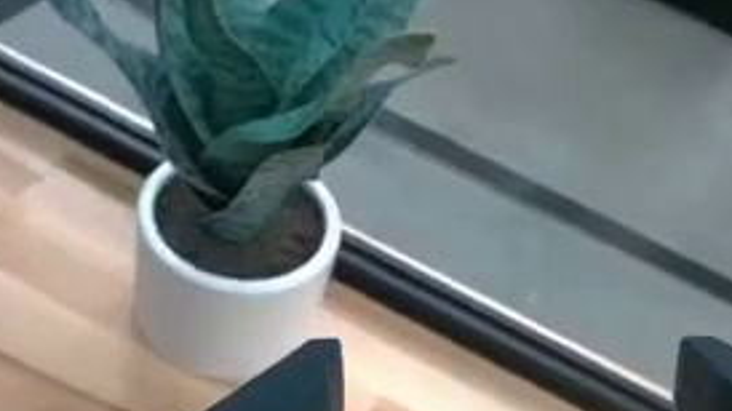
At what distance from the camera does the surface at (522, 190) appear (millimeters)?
In this image, the depth of the surface at (522, 190) is roughly 1895 mm.
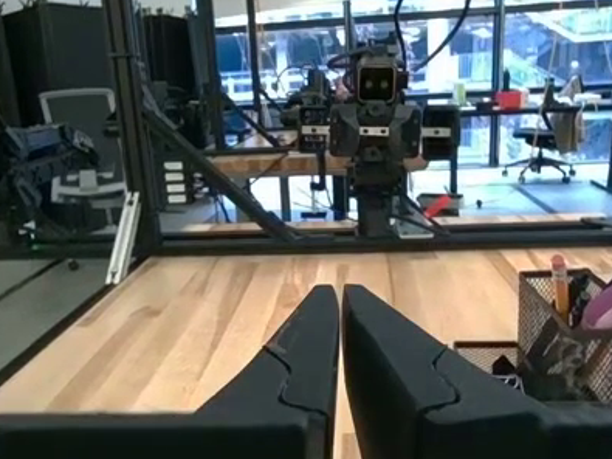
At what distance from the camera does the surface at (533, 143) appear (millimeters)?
In this image, the depth of the surface at (533, 143) is roughly 3723 mm.
